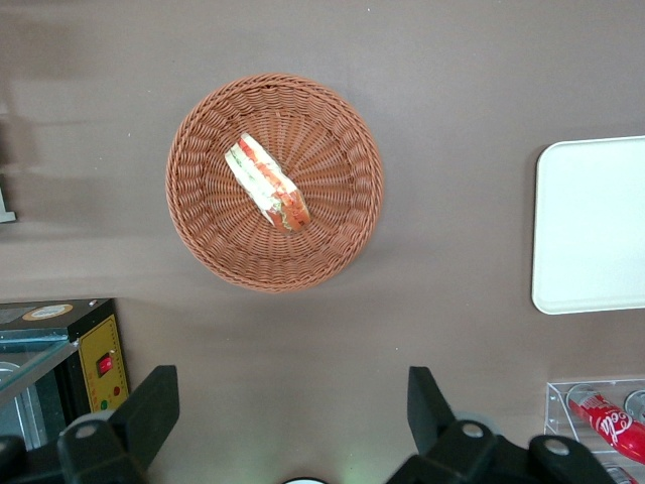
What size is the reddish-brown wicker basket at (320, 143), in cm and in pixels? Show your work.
True size ≈ 29.1 cm
Edge pixels: (274, 74), (274, 291)
Apparent size = 291 - 74 = 217 px
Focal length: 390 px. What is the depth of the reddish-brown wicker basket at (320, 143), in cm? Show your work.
Depth = focal length · true size / apparent size = 390 · 29.1 / 217 = 52.3 cm
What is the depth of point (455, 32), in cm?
53.6
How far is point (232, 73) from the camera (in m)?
0.548
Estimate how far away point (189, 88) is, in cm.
55.3
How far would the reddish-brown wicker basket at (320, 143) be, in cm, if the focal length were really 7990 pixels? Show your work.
Depth = focal length · true size / apparent size = 7990 · 29.1 / 217 = 1071.5 cm
